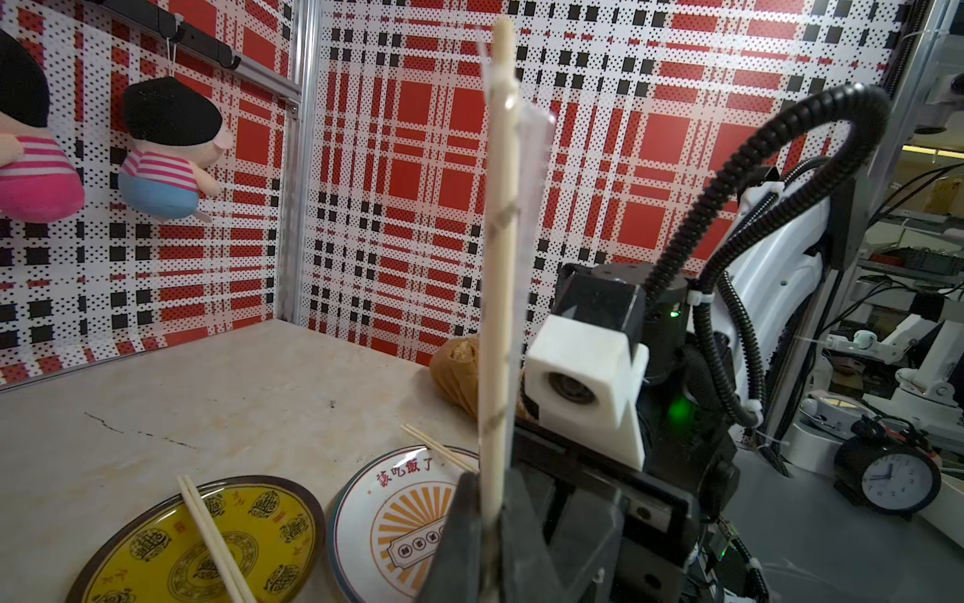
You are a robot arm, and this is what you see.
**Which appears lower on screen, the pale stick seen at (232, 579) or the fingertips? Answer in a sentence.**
The pale stick seen at (232, 579) is lower in the camera image.

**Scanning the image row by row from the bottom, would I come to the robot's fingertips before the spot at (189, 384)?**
Yes.

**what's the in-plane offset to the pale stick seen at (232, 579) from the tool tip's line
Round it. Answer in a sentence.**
Move 18 cm left and 19 cm down.

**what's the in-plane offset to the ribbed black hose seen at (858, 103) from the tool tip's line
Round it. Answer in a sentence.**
Move 12 cm right and 9 cm up.

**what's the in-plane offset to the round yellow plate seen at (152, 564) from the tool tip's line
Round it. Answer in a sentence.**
Move 25 cm left and 19 cm down.

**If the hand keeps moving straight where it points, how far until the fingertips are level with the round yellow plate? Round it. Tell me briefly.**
8 cm from the fingertips.

